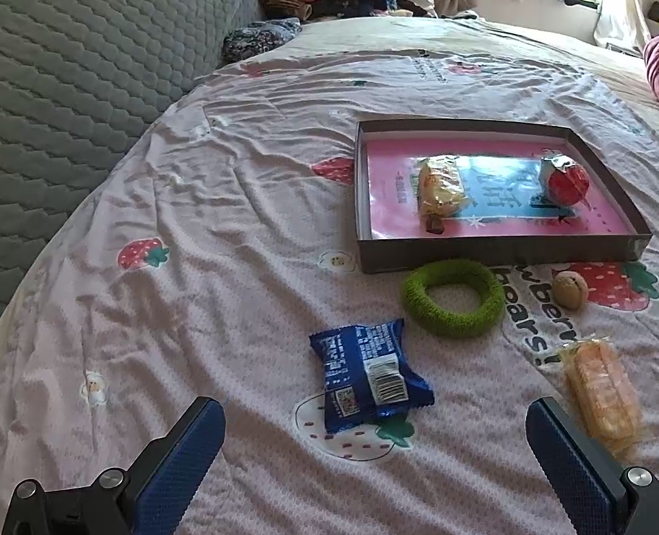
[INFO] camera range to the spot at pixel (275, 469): 20 centimetres
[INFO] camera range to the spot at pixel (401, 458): 19 centimetres
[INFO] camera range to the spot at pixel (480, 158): 40 centimetres
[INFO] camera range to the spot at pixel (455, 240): 28 centimetres
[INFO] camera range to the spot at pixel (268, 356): 26 centimetres
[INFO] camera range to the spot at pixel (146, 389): 25 centimetres
